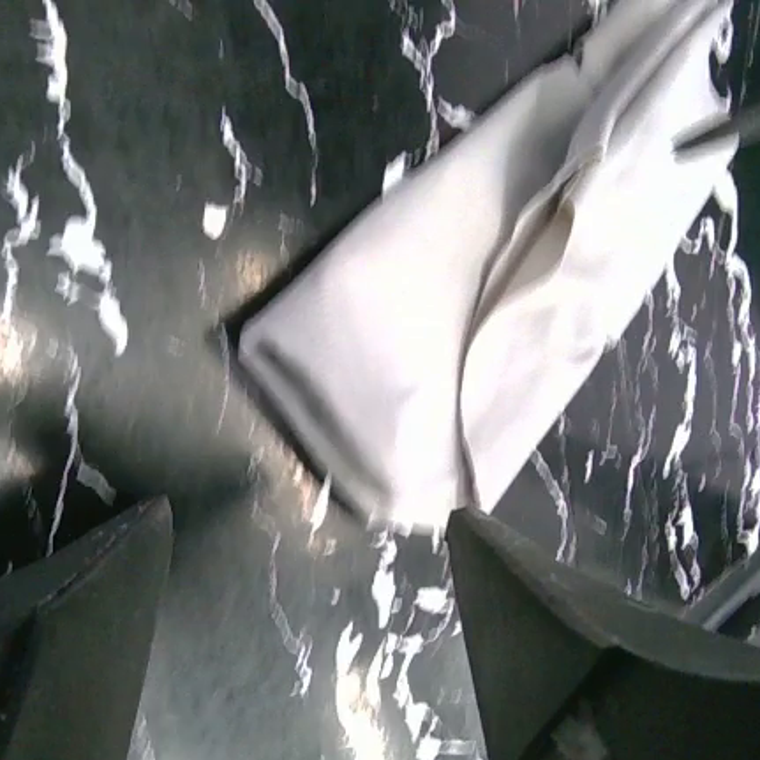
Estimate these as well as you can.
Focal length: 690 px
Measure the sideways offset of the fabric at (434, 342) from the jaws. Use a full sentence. The lateral shift required before the jaws line up with the fabric at (434, 342) is 36 millimetres to the right.
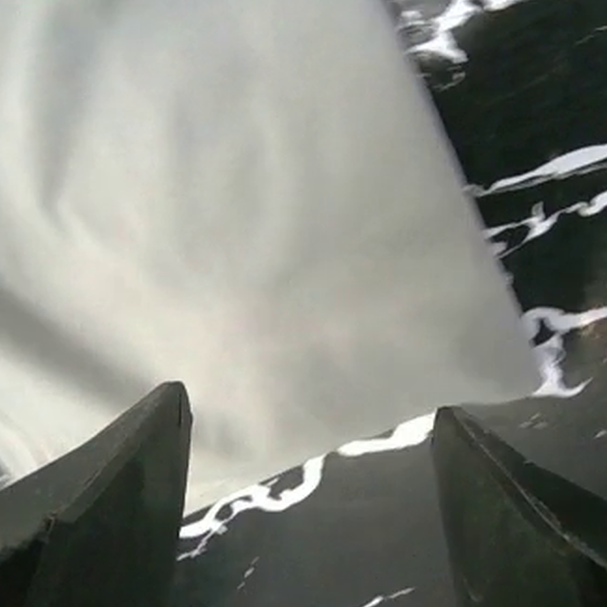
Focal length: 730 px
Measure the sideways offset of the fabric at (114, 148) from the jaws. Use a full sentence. The lateral shift required before the jaws line up with the fabric at (114, 148) is 43 millimetres to the left.
